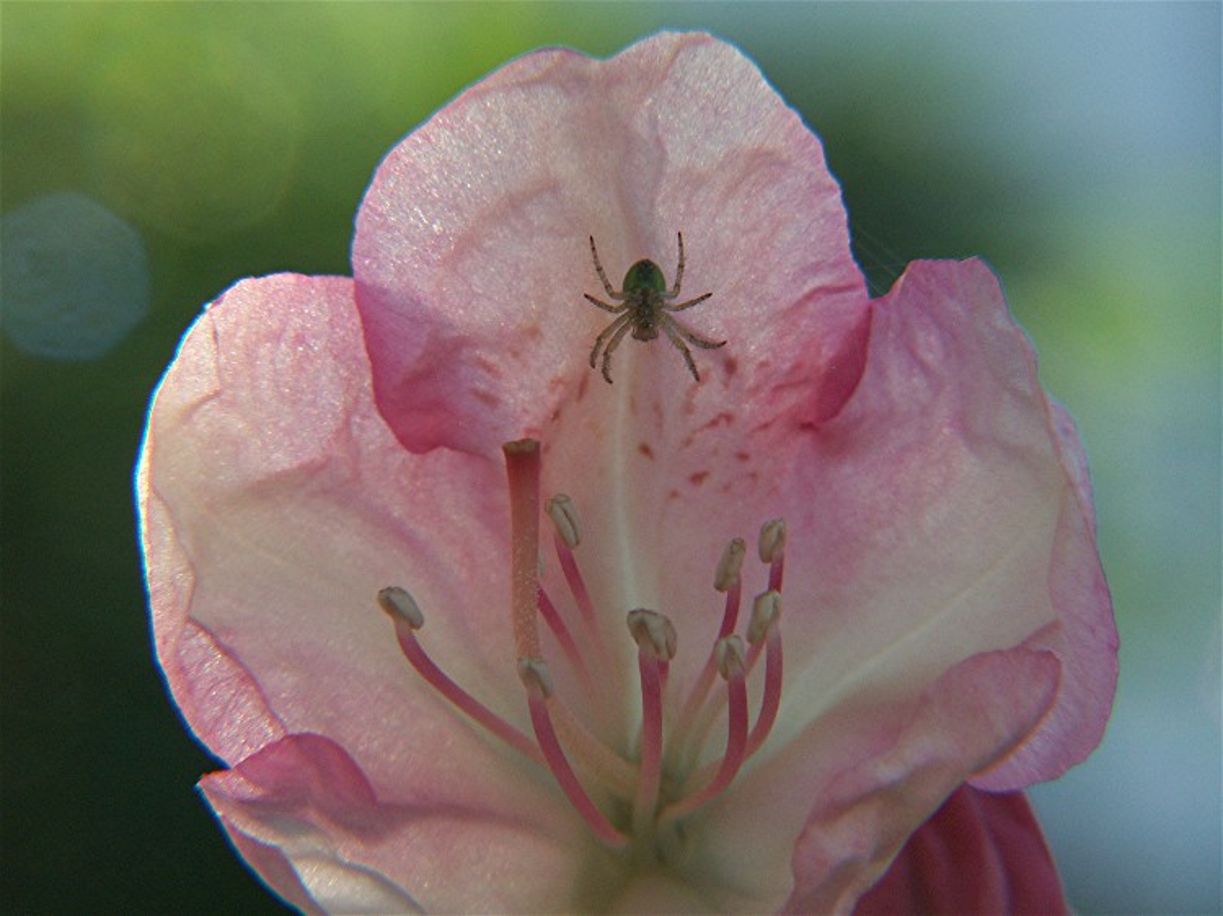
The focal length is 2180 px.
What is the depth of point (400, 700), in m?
0.132
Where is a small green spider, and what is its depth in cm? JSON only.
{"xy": [646, 312], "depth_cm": 13.2}
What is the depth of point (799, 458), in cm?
13.5
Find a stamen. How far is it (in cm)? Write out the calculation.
Position in the image: (651, 708)
Edges: (646, 832), (653, 612)
Size in the image = √((653 − 646)² + (832 − 612)²) = 220 px
Real size ≈ 1.3 cm
Depth = focal length × real size ÷ size in the image = 2180 × 1.3 ÷ 220 = 12.9 cm
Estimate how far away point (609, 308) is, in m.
0.135
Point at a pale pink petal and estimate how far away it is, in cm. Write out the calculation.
Position in the image: (320, 561)
Edges: (203, 317), (506, 898)
Size in the image = √((506 − 203)² + (898 − 317)²) = 655 px
Real size ≈ 4.0 cm
Depth = focal length × real size ÷ size in the image = 2180 × 4.0 ÷ 655 = 13.3 cm
